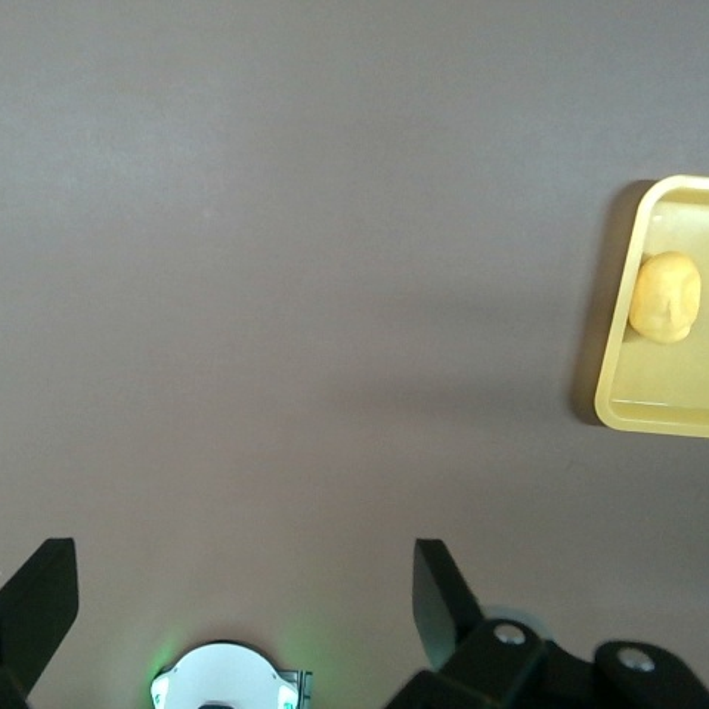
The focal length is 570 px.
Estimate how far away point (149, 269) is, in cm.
61.0
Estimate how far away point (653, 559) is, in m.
0.66
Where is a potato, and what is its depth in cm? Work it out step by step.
Location: (666, 296)
Edge pixels: (657, 342), (676, 251)
Size in the image = sqrt((676 - 657)^2 + (342 - 251)^2) = 93 px
Actual size ≈ 9.1 cm
Depth = focal length * actual size / size in the image = 570 * 9.1 / 93 = 55.8 cm
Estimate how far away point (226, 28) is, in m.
0.55
